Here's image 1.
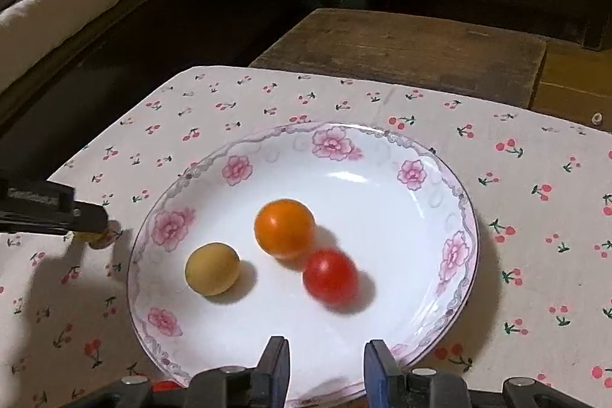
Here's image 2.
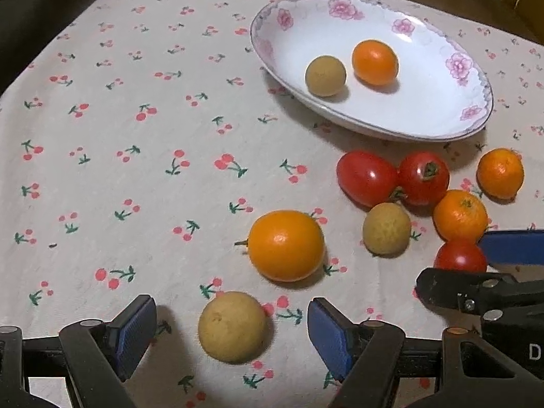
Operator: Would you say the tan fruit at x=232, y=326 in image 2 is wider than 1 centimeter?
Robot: Yes.
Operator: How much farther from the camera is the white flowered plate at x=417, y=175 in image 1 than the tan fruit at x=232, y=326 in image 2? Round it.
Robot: 11 centimeters.
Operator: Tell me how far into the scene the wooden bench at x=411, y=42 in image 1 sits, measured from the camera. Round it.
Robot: 41 centimeters.
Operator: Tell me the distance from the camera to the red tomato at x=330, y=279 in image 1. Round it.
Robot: 21 centimeters.
